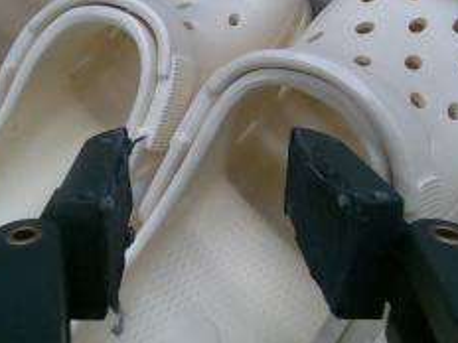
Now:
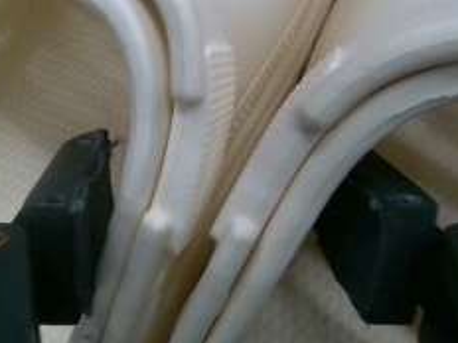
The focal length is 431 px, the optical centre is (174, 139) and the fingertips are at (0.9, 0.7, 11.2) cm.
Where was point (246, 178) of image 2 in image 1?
[186, 117]
